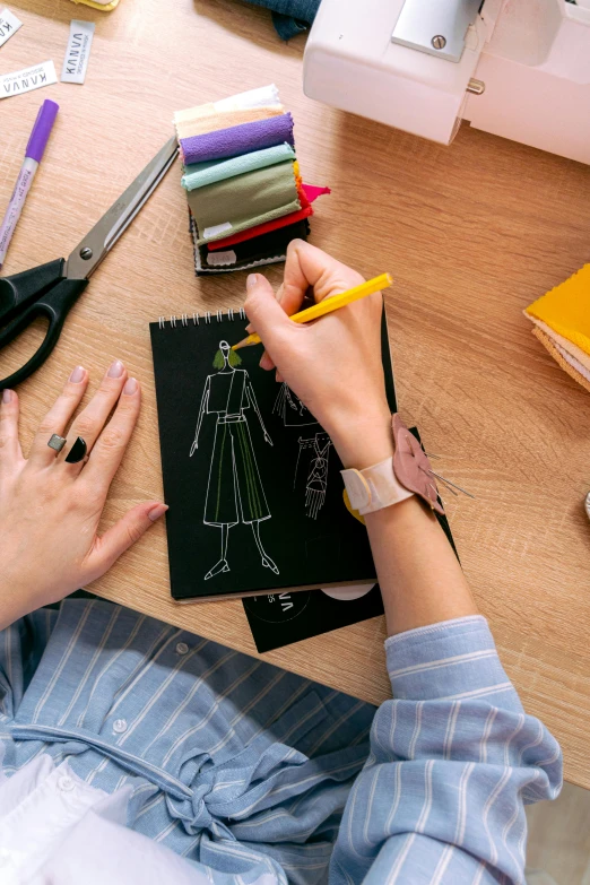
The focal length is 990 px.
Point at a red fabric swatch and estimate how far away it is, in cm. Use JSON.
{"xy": [260, 230], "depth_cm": 75.4}
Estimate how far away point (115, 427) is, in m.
0.75
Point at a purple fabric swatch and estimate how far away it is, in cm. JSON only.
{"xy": [237, 139], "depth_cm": 73.6}
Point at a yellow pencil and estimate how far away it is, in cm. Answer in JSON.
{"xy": [329, 305], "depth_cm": 68.6}
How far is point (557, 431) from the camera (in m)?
0.75
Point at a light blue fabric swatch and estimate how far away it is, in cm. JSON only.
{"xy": [234, 166], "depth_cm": 73.2}
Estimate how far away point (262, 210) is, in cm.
74.6
